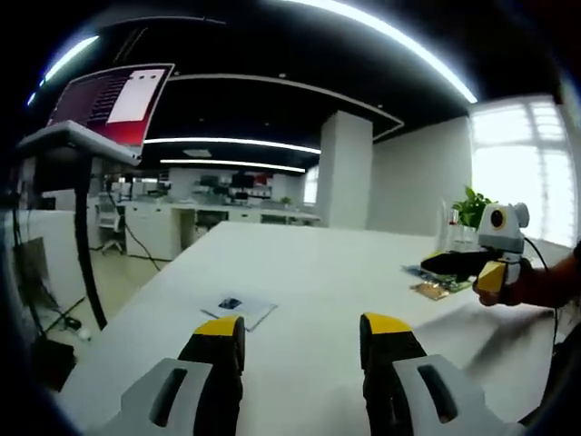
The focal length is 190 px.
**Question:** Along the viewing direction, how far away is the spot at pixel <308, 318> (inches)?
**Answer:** 7.5 inches.

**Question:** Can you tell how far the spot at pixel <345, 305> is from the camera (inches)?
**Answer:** 8.9 inches.

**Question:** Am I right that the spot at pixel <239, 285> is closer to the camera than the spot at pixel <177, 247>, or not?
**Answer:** Yes.

